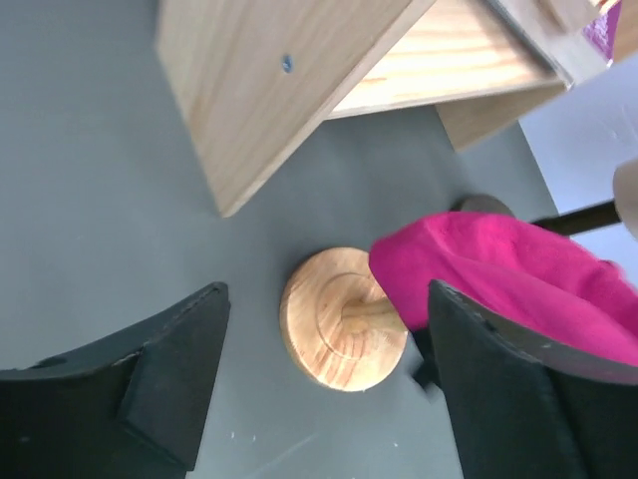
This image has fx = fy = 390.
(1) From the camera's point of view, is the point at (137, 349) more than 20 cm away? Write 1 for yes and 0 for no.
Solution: 0
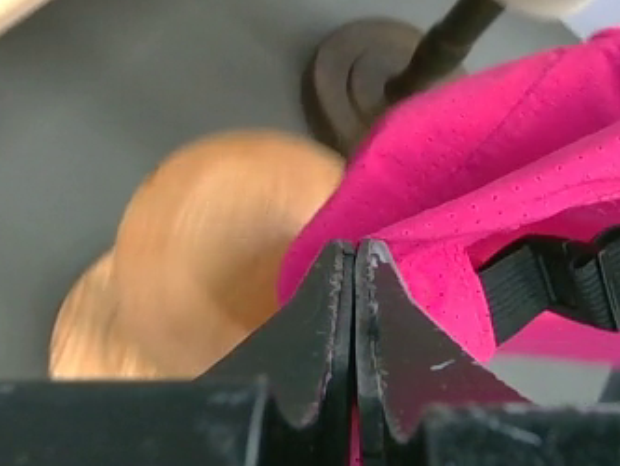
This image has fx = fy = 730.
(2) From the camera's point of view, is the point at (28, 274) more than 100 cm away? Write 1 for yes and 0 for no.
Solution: 0
